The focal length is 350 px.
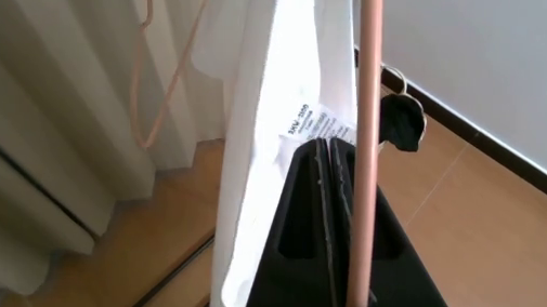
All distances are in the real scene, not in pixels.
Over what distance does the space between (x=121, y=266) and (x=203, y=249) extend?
275mm

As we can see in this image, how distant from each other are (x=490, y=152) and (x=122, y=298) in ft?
5.233

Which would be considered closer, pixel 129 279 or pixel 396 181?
pixel 129 279

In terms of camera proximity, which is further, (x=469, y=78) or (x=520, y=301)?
(x=469, y=78)

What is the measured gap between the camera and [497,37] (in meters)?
1.250

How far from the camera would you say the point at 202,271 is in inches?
48.03

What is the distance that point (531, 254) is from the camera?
4.183 feet

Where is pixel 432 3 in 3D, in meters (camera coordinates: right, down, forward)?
(0.631, -0.594, 1.369)

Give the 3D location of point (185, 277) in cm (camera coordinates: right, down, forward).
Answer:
(-29.8, 42.6, 121.0)

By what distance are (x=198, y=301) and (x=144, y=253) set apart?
26.2 centimetres

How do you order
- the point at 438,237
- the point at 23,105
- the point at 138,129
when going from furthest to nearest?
the point at 438,237 > the point at 138,129 > the point at 23,105

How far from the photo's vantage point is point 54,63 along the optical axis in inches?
31.09

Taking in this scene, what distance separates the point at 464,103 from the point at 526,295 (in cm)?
81.8

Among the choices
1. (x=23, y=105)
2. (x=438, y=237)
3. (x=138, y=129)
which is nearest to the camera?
(x=23, y=105)

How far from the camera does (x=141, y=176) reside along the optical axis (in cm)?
124.2

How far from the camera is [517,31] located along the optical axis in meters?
1.189

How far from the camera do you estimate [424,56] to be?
1539 millimetres

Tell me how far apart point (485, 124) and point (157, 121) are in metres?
1.346

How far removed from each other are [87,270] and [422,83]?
1578mm

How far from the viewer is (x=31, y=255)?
1098 millimetres

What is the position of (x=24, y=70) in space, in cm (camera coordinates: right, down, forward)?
(-51.1, -17.0, 76.8)

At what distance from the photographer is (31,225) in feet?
3.302

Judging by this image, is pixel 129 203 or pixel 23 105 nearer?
pixel 23 105
